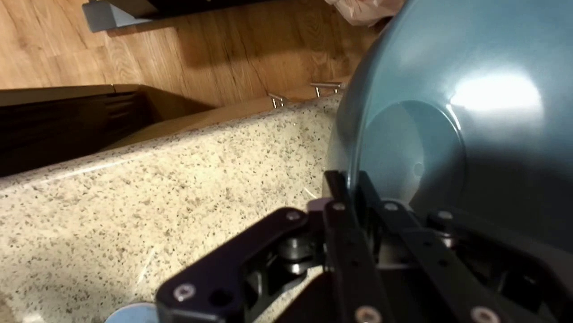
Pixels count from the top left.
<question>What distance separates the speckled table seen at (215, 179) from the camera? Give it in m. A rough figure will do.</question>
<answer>~0.33 meters</answer>
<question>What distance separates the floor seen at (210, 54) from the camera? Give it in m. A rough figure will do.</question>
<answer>~1.08 meters</answer>
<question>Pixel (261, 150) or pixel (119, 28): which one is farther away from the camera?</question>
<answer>pixel (119, 28)</answer>
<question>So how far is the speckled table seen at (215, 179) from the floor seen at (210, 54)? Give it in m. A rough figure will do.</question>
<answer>~0.85 meters</answer>
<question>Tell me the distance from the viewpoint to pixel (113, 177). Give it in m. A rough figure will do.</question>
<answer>~0.31 meters</answer>
